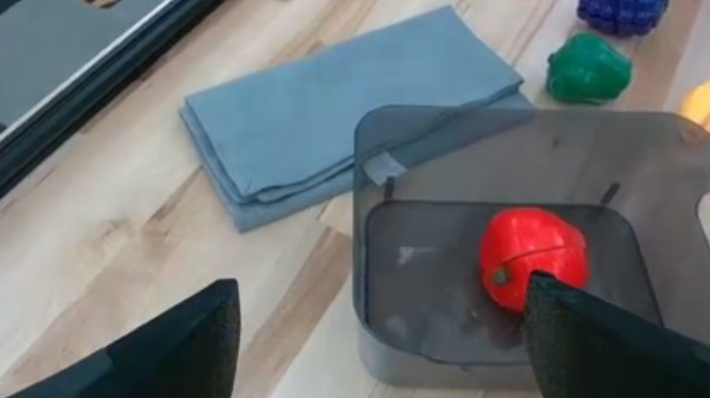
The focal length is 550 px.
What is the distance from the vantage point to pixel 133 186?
1.198 feet

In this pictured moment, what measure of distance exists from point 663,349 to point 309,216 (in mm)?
295

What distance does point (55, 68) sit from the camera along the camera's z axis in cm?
163.6

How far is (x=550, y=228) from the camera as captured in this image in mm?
302

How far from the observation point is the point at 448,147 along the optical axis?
33.7cm

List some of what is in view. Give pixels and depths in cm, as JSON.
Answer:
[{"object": "red fruit", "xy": [533, 254], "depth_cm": 29.7}]

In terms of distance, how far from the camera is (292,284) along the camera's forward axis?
332mm

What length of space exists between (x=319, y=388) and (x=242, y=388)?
42 mm

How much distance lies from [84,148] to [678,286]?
39.0 centimetres

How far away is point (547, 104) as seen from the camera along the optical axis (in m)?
0.43

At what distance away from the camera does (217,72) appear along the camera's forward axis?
1.410 feet

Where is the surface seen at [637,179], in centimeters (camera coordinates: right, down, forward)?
(17.4, -1.2, 34.9)

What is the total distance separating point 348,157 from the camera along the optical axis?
37.4 cm

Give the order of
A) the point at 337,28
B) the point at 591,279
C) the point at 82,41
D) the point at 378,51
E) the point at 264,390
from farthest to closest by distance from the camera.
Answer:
the point at 82,41 → the point at 337,28 → the point at 378,51 → the point at 591,279 → the point at 264,390

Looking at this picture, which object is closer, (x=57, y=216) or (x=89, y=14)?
(x=57, y=216)

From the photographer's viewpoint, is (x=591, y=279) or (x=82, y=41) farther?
(x=82, y=41)

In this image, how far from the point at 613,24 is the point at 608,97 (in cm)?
8.7

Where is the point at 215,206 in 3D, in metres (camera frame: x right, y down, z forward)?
(-0.093, 0.005, 0.360)
